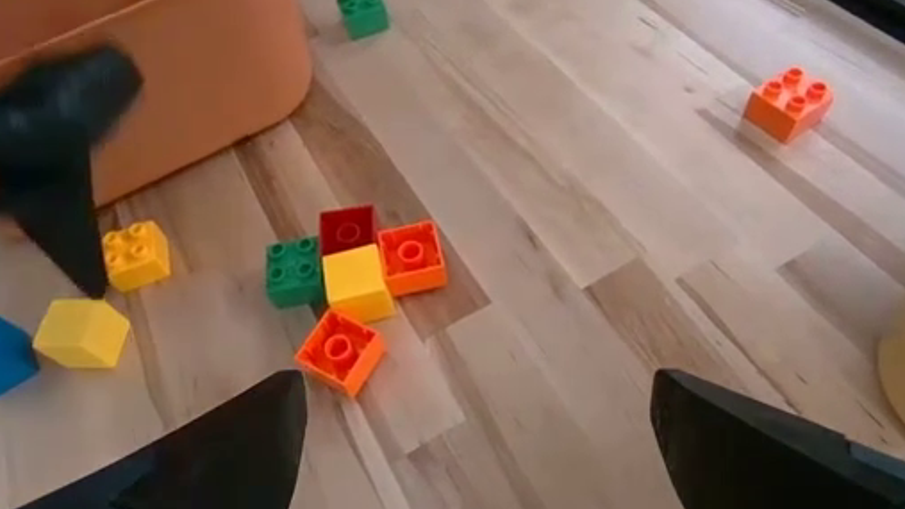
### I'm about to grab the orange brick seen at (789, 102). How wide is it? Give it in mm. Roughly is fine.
Probably around 38 mm.

